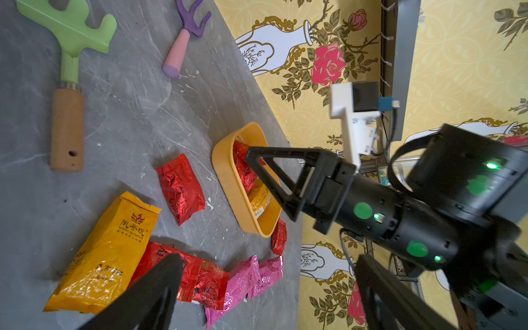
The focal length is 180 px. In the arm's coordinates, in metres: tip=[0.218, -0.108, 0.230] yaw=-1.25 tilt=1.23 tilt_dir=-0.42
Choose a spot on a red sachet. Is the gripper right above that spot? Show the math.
Red sachet: at (178, 181)
Spot straight below the gripper: (89, 244)
Error right in the picture ~ 0.091 m
Error up in the picture ~ 0.075 m
Picture right, in the arm's axes = (cos(yaw), sin(yaw)) = (cos(-1.25), sin(-1.25)) = (0.315, -0.949)
Picture up, in the arm's axes = (-sin(yaw), cos(yaw)) = (0.949, 0.315)
Move = error right * picture right + error up * picture up = 0.091 * (0.315, -0.949) + 0.075 * (0.949, 0.315) = (0.100, -0.063) m
Goal = tip + move = (0.218, -0.108) + (0.100, -0.063) = (0.318, -0.171) m
Length of the move = sqrt(0.100**2 + (-0.063)**2) = 0.118 m
Lined up (within 0.02 m)? 0.118 >= 0.02, so no
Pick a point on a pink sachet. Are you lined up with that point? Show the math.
Pink sachet: at (244, 276)
Spot straight below the gripper: (89, 244)
Error right in the picture ~ 0.259 m
Error up in the picture ~ -0.080 m
Picture right, in the arm's axes = (cos(yaw), sin(yaw)) = (cos(-1.25), sin(-1.25)) = (0.315, -0.949)
Picture up, in the arm's axes = (-sin(yaw), cos(yaw)) = (0.949, 0.315)
Move = error right * picture right + error up * picture up = 0.259 * (0.315, -0.949) + (-0.080) * (0.949, 0.315) = (0.006, -0.271) m
Goal = tip + move = (0.218, -0.108) + (0.006, -0.271) = (0.224, -0.379) m
Length of the move = sqrt(0.006**2 + (-0.271)**2) = 0.271 m
Lined up (within 0.02 m)? 0.271 >= 0.02, so no
